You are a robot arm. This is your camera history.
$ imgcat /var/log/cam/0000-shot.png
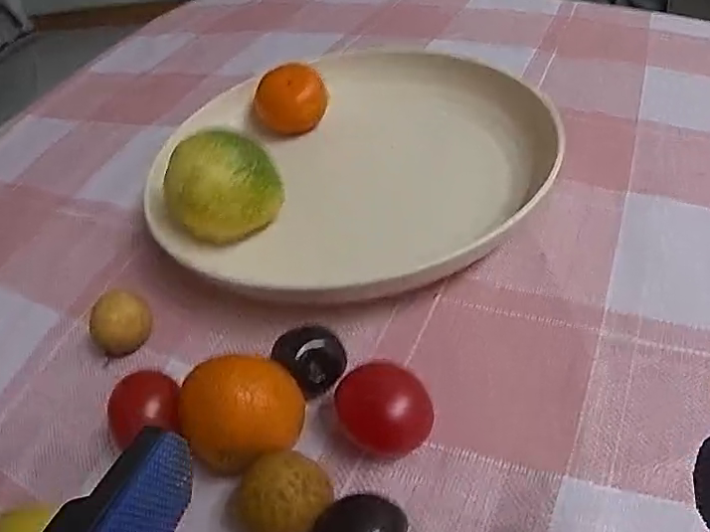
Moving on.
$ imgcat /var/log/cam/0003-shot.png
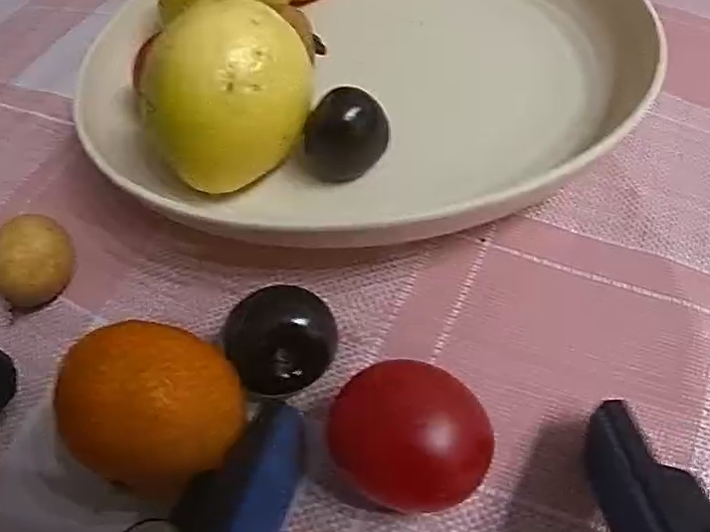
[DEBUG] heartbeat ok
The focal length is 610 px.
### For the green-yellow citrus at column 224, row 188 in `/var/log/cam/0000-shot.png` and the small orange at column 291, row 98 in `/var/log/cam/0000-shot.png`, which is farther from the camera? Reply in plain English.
The small orange is further.

